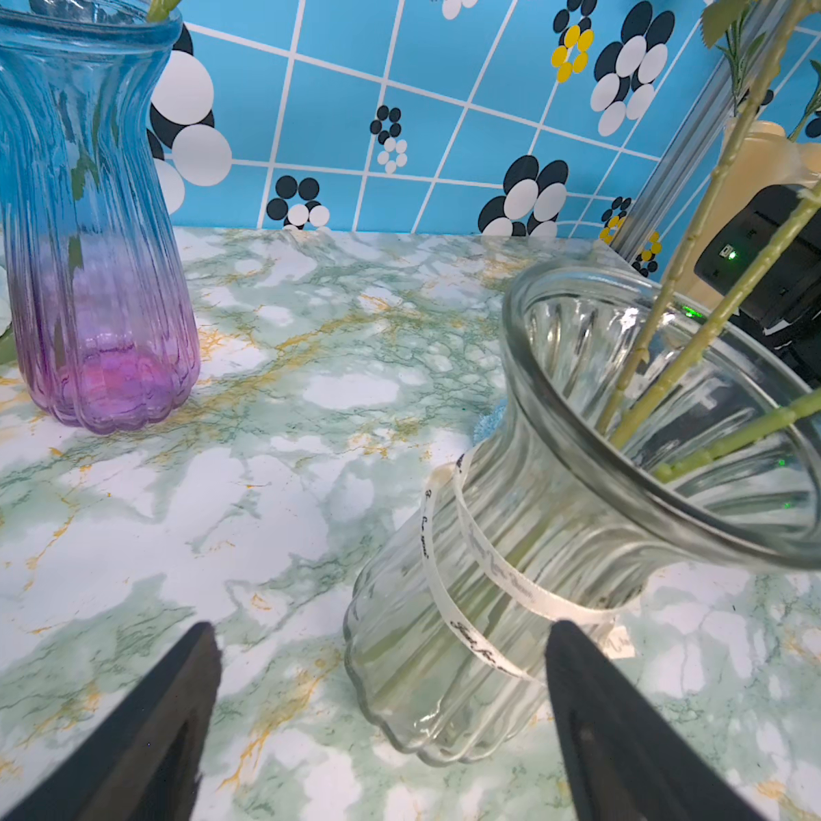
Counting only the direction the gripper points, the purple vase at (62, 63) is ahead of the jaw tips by 14.5 centimetres.
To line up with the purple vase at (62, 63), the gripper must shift left.
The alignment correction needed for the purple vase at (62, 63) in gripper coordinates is 11.9 centimetres to the left and 11.2 centimetres up.
